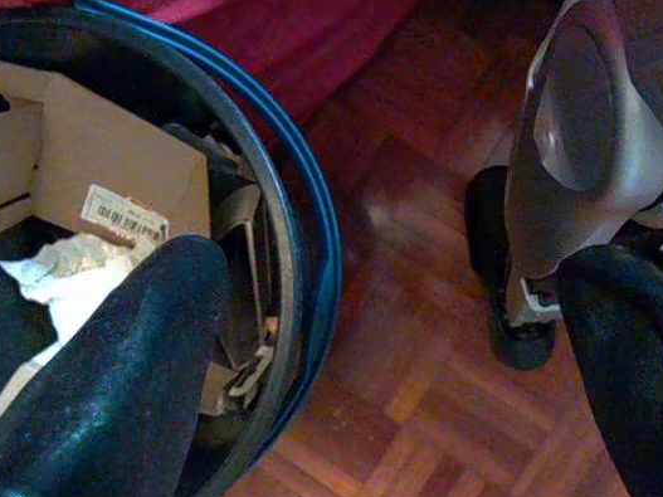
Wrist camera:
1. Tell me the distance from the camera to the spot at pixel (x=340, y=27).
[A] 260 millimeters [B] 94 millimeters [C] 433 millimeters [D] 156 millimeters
C
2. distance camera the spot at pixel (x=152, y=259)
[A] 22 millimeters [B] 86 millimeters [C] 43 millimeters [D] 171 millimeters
B
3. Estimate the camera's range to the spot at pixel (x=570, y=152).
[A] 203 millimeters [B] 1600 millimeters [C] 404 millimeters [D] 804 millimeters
A
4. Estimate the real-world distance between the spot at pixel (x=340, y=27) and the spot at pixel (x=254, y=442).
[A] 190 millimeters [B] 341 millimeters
B
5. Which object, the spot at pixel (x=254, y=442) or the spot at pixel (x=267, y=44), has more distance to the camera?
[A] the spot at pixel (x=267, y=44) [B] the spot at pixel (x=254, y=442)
A
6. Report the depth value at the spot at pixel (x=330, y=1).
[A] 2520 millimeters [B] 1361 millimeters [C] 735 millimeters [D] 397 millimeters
D
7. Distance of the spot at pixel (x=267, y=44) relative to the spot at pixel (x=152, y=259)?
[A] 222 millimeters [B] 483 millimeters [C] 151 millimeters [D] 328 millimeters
D
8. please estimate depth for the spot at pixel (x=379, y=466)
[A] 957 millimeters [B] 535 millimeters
B
